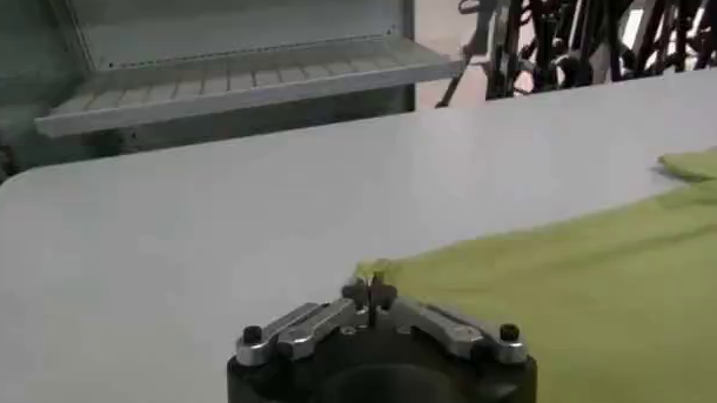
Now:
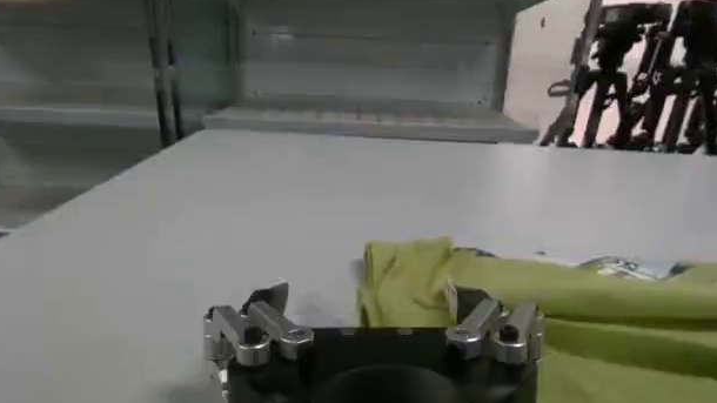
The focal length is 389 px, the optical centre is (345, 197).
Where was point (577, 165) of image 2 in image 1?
[560, 128]
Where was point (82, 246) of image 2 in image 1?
out of view
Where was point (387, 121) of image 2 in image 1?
[291, 80]
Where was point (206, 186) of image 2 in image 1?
[11, 354]
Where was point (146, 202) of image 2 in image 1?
out of view
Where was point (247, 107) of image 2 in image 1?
[100, 91]
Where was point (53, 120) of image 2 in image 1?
out of view
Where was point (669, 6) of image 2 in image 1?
out of view
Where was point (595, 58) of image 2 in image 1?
out of view
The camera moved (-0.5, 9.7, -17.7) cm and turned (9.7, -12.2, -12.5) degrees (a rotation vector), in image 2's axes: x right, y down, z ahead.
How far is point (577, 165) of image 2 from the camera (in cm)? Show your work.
Same point in image 1: (560, 128)
Lens distortion: small
With the camera's turn undone = (560, 128) rotated by (-9.7, 12.2, 12.5) degrees = (687, 254)
Shift in x = 687 - 577 = 110 px
Pixels from centre = 687 - 345 = 342 px
Depth = (focal length * move right - pixels from centre * move ahead) / shift = (389 * (-0.5) - 342 * (-17.7)) / 110 = (-194.5 - (-6053.4)) / 110 = 5858.9 / 110 = 53.3 cm
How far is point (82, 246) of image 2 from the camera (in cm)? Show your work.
Same point in image 1: out of view, so can't triangulate
Depth ~ 28.3 cm
